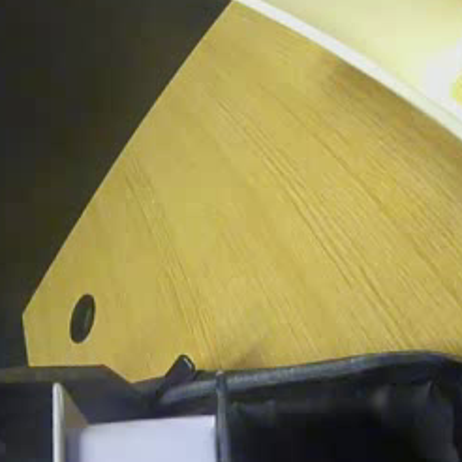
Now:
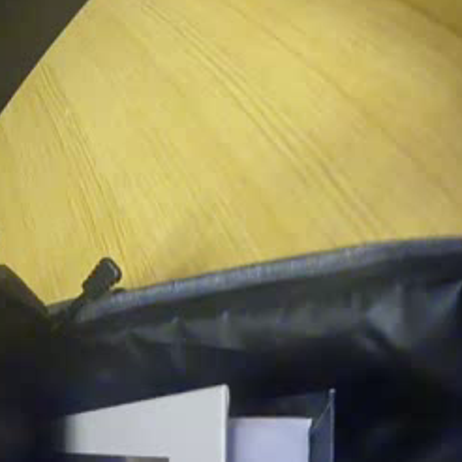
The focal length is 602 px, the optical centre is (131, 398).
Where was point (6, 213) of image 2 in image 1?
[104, 290]
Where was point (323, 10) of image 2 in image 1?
[361, 118]
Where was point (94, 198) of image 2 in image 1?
[179, 283]
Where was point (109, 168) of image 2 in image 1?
[193, 256]
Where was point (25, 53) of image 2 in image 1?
[112, 141]
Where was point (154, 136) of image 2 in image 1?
[229, 231]
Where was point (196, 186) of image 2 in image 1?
[264, 279]
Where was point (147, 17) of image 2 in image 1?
[217, 117]
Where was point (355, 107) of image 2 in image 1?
[386, 217]
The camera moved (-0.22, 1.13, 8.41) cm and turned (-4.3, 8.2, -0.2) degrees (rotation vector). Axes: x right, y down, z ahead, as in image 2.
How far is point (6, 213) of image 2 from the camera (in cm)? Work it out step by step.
In image 1: (104, 290)
Lens distortion: too large to triangulate
Depth by eye ≈ 49.0 cm
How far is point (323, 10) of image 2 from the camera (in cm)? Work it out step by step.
In image 1: (361, 118)
Lens distortion: too large to triangulate
Depth by eye ≈ 24.6 cm
